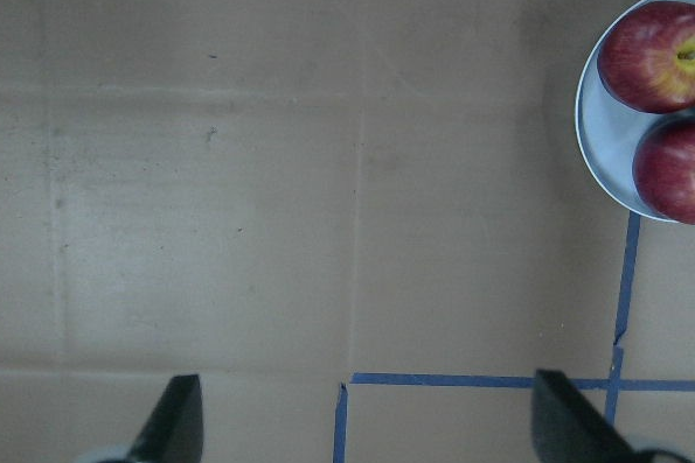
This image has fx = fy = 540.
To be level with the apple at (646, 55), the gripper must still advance 21.4 cm.
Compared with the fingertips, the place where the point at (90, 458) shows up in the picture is lower.
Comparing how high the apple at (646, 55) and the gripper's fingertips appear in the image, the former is higher.
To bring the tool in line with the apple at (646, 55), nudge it right.
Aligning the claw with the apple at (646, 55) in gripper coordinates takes 20.0 cm right and 12.7 cm up.
